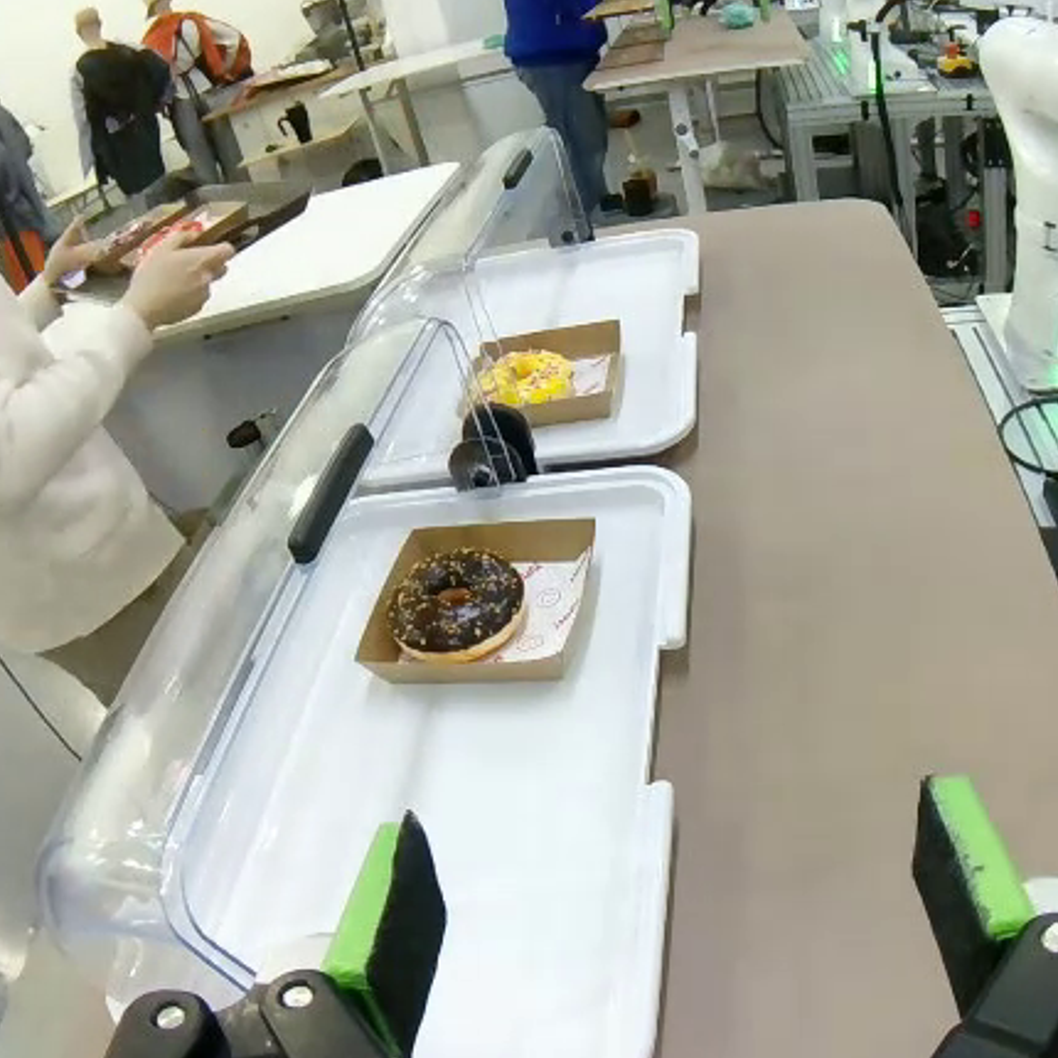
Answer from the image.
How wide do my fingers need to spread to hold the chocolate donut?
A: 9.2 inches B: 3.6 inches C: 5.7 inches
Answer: B
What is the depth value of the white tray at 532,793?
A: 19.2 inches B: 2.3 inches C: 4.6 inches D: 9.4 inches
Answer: A
